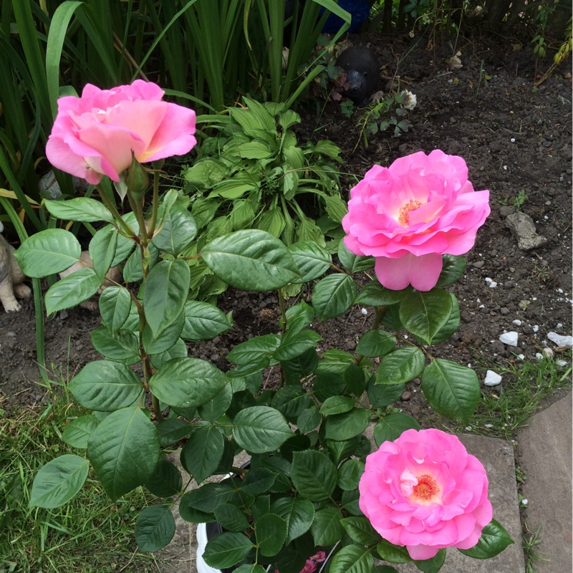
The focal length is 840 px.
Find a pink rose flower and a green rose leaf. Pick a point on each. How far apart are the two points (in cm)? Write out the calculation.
Pink rose flower: at (117, 129), depth ≈ 58.8 cm
Green rose leaf: at (251, 261), depth ≈ 64.8 cm
Gap across the image ≈ 12.7 cm
Depth gap = 64.8 - 58.8 = 6.0 cm
Straight-line distance = √(gap across the image² + depth gap²) = √(12.7² + 6.0²) = 14.0 cm
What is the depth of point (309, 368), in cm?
79.6
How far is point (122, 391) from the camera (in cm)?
68.6
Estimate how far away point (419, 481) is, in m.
0.681
